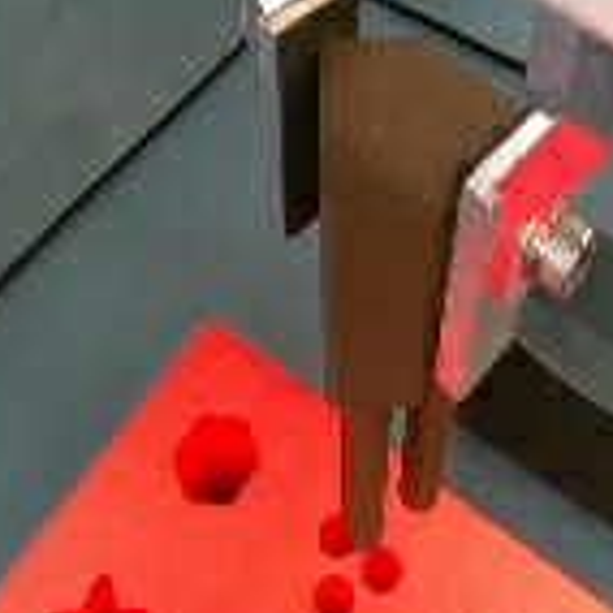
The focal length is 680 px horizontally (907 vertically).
Prompt: Between the spot at (218, 105) and the spot at (144, 373), how far is it, in mm? A rough figure will do.
Response: roughly 180 mm

Prompt: What's the camera's distance to the spot at (148, 606), in mm? A rough figure will do.
Response: roughly 245 mm

Prompt: how far away is the spot at (502, 364) from the camera in this shot
Report lengths in mm. A rough figure will do.
Response: roughly 304 mm

Prompt: I'd like the distance from the camera to the spot at (507, 403). Report lengths in mm. A rough figure will do.
Response: roughly 314 mm

